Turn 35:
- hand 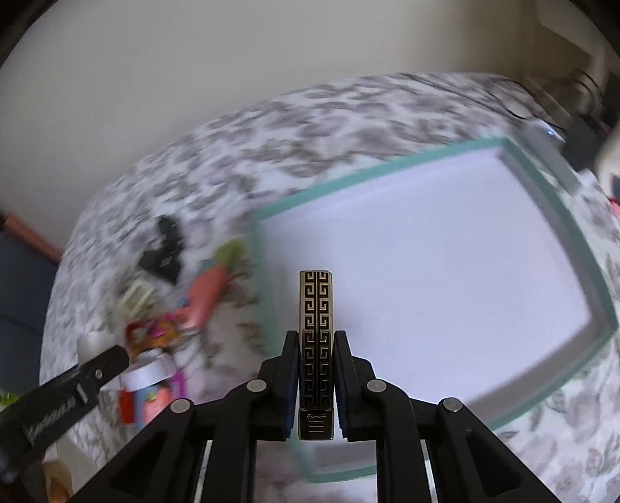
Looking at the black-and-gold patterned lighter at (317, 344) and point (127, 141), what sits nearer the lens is the black-and-gold patterned lighter at (317, 344).
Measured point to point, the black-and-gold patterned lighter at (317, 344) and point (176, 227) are 287mm apart.
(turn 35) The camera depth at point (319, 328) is 103mm.
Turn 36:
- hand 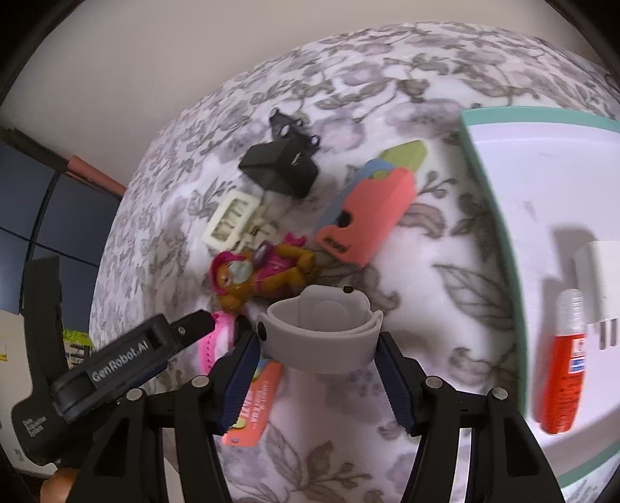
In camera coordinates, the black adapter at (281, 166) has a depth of 149mm.
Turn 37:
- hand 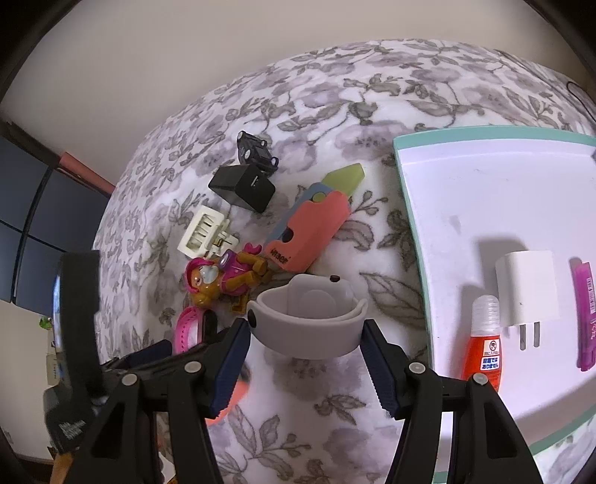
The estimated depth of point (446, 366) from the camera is 110mm.
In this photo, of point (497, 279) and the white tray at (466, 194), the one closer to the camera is point (497, 279).
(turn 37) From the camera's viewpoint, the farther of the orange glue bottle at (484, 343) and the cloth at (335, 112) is the cloth.
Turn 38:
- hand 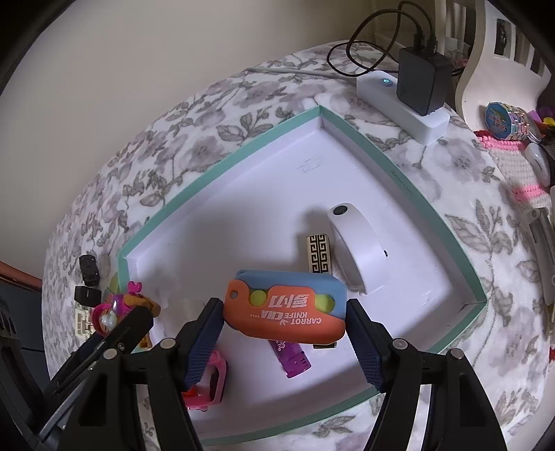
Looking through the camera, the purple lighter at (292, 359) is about 139mm away.
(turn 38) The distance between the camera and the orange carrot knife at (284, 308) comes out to 104mm.
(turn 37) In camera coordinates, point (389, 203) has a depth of 159mm.
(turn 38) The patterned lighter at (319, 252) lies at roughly 145mm from the camera.
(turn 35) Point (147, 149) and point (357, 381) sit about 687mm from each other.
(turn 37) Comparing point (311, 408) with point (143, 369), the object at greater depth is point (311, 408).
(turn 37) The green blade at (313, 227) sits 156mm from the camera.
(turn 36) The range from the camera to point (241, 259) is 155mm.
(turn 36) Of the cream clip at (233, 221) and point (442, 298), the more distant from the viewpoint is the cream clip at (233, 221).
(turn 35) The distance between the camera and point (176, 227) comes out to 307mm.
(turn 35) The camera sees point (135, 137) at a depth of 475mm.
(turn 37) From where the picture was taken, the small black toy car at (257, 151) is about 204mm away.
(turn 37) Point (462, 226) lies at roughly 128mm from the camera.
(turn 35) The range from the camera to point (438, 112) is 271mm.
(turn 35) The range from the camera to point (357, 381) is 77mm.
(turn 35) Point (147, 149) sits 506mm from the camera.
